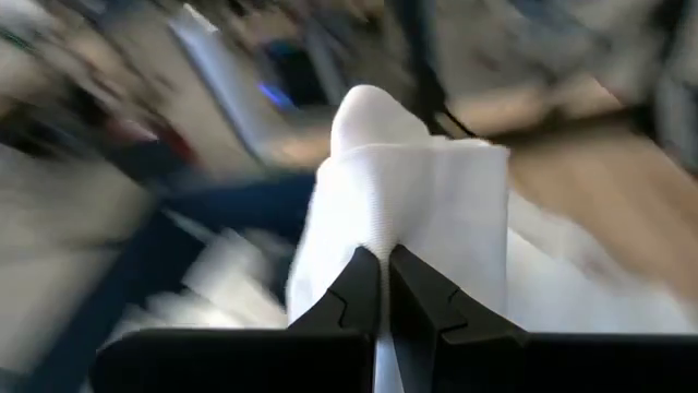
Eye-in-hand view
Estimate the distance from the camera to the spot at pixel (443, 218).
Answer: Somewhere near 12.7 cm.
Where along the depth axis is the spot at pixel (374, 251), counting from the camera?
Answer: 10.0 cm.
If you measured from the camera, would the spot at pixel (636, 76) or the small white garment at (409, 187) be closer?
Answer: The small white garment at (409, 187), I think.
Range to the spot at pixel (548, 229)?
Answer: Close to 43.7 cm.
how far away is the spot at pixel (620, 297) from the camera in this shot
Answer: It's roughly 39.7 cm from the lens.
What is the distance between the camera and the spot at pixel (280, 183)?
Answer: Approximately 39.5 cm.
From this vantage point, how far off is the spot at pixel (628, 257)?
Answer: It's about 46.7 cm away.
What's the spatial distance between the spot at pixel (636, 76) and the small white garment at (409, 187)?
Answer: That's roughly 69.6 cm.
